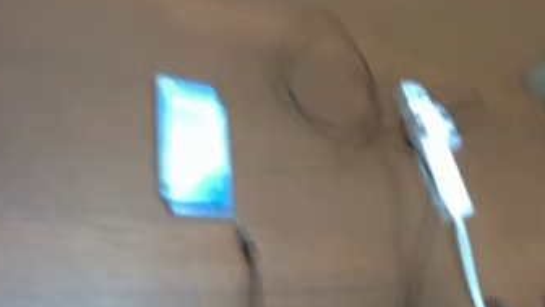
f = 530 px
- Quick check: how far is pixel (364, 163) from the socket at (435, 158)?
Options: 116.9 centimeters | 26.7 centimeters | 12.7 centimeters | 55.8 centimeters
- 12.7 centimeters
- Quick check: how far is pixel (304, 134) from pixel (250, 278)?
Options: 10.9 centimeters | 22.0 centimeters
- 22.0 centimeters
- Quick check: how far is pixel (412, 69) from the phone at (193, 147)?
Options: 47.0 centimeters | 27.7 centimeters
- 47.0 centimeters
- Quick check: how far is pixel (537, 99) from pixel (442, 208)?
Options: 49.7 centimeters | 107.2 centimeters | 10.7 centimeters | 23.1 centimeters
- 49.7 centimeters
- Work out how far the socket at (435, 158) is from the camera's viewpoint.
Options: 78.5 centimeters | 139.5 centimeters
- 78.5 centimeters
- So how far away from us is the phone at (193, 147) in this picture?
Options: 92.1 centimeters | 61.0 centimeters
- 61.0 centimeters
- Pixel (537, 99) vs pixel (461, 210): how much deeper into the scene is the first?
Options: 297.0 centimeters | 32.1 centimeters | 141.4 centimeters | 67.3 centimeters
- 32.1 centimeters
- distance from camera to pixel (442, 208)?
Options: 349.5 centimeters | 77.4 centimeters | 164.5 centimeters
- 77.4 centimeters
